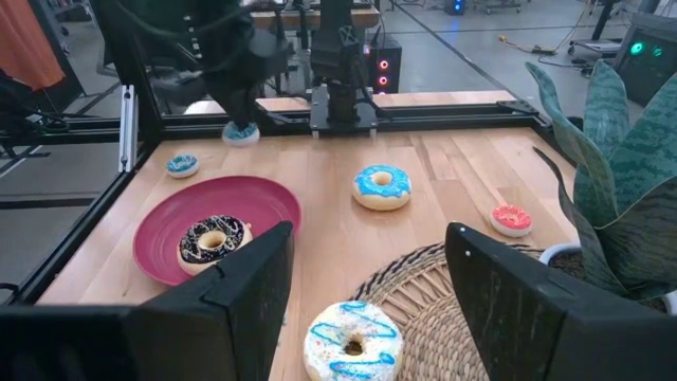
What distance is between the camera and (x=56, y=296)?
0.367m

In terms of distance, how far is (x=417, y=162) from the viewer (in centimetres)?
57.5

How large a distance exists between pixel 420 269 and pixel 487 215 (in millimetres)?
143

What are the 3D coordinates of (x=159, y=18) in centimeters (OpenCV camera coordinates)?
(-17.7, -16.8, 33.3)

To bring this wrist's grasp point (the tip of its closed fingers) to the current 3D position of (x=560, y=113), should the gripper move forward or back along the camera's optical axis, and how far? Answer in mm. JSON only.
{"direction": "forward", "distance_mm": 98}

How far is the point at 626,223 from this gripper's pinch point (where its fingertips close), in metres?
0.167

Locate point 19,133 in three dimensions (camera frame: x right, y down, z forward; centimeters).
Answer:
(-59.4, -10.1, 62.8)

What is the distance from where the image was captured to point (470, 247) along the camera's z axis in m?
0.091

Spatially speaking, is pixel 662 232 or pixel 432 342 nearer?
pixel 662 232

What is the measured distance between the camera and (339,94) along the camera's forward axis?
61.7 cm

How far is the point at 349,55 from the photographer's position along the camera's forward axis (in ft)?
1.848

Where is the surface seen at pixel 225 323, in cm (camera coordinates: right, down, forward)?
(-2.0, 2.5, 6.2)

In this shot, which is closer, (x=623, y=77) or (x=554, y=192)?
(x=554, y=192)

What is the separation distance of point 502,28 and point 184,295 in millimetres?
5698

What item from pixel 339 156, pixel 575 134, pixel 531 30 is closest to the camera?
pixel 575 134

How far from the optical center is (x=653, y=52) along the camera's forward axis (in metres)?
2.675

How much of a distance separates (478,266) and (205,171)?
550 millimetres

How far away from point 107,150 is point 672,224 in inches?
33.32

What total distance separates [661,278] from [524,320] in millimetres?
222

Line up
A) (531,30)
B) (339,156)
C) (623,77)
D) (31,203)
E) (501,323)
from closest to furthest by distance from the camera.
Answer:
(501,323) < (339,156) < (31,203) < (623,77) < (531,30)

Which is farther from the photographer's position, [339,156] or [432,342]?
[339,156]

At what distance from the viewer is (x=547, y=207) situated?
465 millimetres

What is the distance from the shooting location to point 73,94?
2.807 m

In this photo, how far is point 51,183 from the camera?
1828 millimetres

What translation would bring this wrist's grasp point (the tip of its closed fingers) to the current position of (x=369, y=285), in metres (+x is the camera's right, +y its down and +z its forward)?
(0.024, 0.086, 0.256)

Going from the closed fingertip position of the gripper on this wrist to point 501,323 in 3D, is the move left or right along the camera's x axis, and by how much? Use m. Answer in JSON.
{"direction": "right", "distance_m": 0.027}

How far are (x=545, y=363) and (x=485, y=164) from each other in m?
0.541
